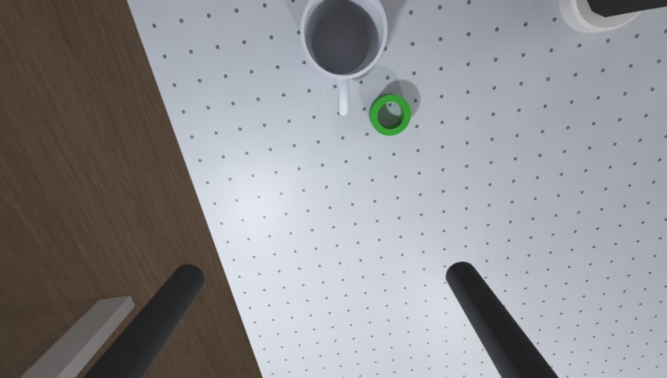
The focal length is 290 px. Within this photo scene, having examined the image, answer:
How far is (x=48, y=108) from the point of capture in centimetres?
105.1

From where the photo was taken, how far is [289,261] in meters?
0.446

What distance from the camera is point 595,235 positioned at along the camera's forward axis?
1.417ft

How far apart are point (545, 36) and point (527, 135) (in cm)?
11.2

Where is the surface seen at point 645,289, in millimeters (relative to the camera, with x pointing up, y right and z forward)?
(-160, 498, 470)

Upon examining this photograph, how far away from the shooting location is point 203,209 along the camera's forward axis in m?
0.413

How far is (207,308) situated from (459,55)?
1.481m

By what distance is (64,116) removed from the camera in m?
1.062

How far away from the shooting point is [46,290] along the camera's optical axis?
53.26 inches

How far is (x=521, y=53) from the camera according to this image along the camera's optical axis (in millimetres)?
340

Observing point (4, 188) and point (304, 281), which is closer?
point (304, 281)

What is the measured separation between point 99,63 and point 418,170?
115.9cm

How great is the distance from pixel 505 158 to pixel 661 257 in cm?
31.5

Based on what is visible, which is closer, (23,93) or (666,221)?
(666,221)

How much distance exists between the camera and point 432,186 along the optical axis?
0.402 m

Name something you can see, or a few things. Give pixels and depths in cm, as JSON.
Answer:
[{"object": "mug", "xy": [344, 39], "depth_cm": 33.1}]

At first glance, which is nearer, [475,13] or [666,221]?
[475,13]

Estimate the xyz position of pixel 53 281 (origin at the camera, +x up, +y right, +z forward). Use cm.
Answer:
(-41.9, -126.9, 133.5)
